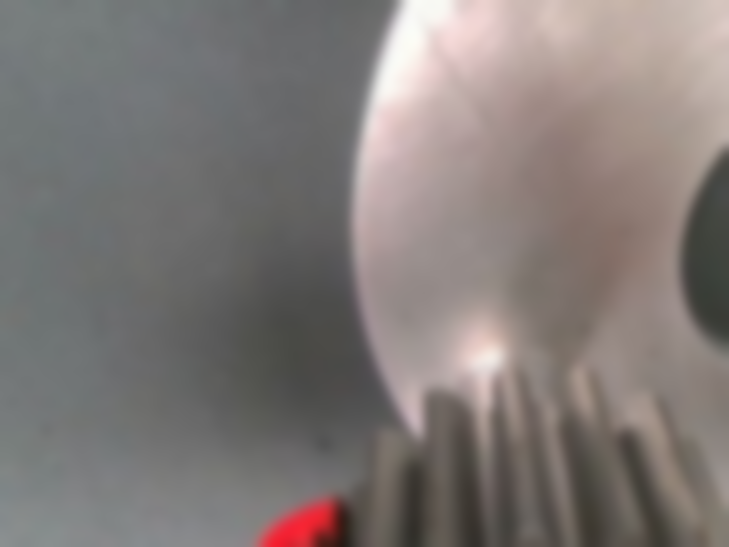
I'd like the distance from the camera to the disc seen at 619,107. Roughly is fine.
4 inches.
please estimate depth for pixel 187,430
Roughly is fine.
5 inches.
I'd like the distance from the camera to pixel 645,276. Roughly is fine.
4 inches.
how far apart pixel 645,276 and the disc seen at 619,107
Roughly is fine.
1 inch.
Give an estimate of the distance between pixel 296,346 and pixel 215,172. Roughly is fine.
1 inch.
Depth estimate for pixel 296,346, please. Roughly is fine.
5 inches.
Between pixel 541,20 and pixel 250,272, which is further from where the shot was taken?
Pixel 250,272.
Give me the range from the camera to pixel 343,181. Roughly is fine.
4 inches.
